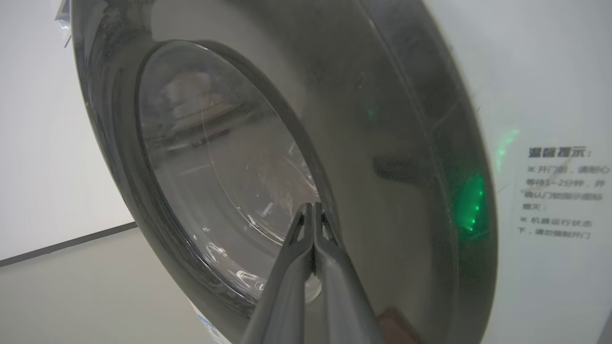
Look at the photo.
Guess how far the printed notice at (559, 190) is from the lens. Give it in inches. 4.1 in
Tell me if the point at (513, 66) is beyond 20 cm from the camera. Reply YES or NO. NO
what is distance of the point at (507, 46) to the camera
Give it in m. 0.096 m
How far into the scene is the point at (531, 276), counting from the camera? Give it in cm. 12.3 cm
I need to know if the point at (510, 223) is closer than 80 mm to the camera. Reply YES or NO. NO
